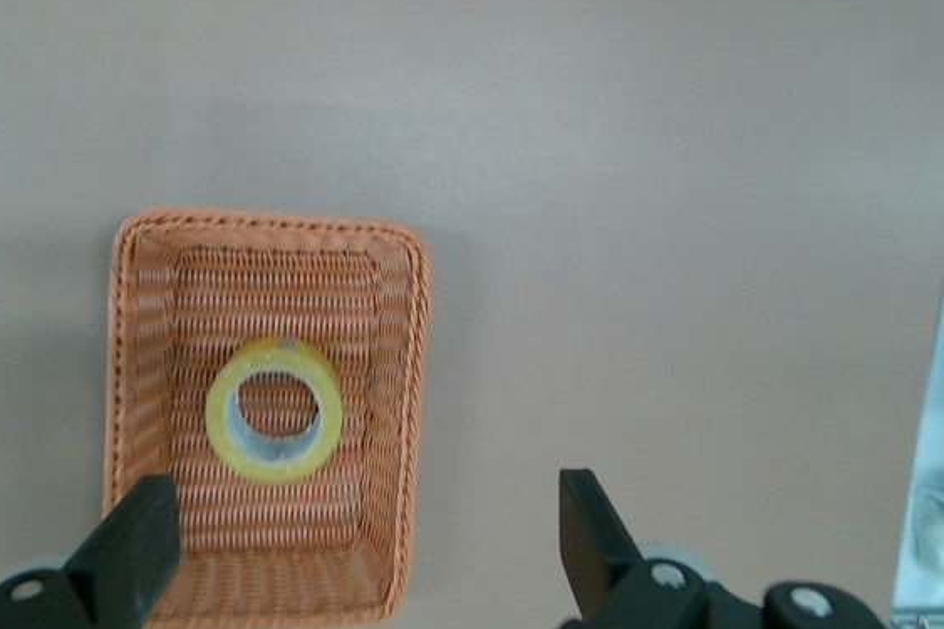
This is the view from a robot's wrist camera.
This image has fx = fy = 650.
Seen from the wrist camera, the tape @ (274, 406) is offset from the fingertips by eleven centimetres left.
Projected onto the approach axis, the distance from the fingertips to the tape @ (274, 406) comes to forty centimetres.
